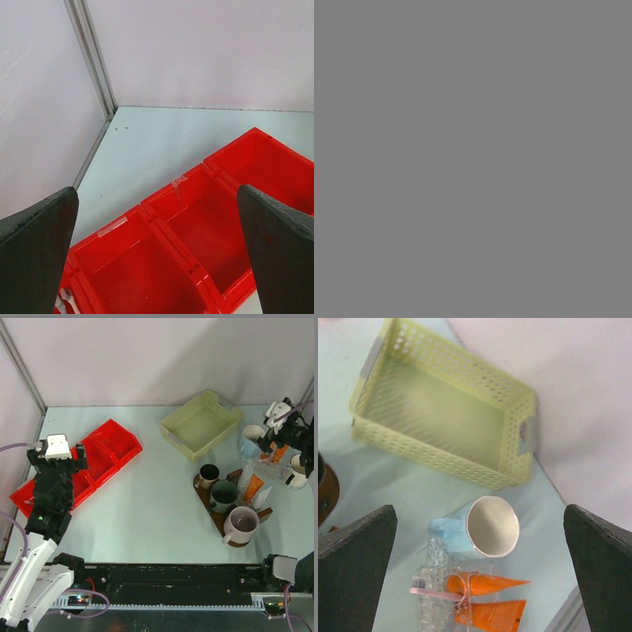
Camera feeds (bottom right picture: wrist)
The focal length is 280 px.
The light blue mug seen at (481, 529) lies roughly 27.0 cm from the fingertips.
